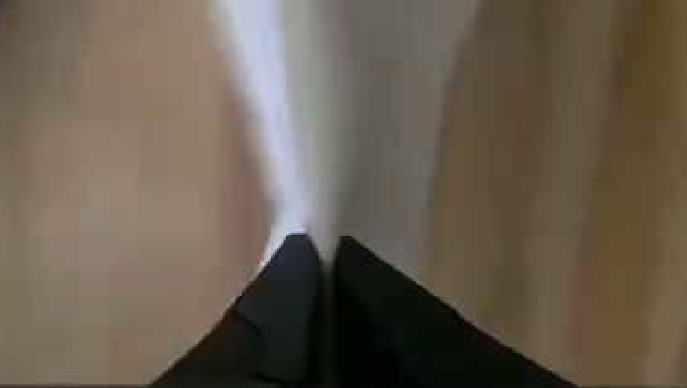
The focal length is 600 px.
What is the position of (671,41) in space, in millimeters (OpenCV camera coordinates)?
(128, -61, 252)

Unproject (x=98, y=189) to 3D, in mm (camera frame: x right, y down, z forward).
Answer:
(-100, -2, 234)

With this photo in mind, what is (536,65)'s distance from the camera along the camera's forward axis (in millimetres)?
247

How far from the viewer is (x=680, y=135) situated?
260 millimetres

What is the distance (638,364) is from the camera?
0.28 meters

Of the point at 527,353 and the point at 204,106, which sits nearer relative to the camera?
the point at 204,106

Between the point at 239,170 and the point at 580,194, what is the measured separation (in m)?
0.14

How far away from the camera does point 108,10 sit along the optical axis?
0.736ft

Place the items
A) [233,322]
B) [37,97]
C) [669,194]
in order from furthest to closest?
[669,194]
[37,97]
[233,322]

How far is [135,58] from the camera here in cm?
22.8

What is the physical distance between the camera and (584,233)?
263 millimetres

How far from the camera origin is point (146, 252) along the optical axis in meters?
0.24

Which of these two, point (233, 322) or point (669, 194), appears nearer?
point (233, 322)

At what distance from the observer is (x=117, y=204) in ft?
0.77

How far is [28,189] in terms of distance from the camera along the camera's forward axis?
9.09 inches

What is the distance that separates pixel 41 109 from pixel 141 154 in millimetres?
45

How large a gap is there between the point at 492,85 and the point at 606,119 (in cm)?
4.9

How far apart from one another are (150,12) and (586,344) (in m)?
0.23

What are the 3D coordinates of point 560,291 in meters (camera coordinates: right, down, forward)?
(0.089, 0.040, 0.267)

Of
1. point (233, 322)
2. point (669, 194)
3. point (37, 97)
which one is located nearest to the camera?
point (233, 322)

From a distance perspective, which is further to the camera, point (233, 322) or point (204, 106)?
point (204, 106)

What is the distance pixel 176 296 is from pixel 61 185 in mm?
66

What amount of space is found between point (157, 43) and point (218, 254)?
89 mm
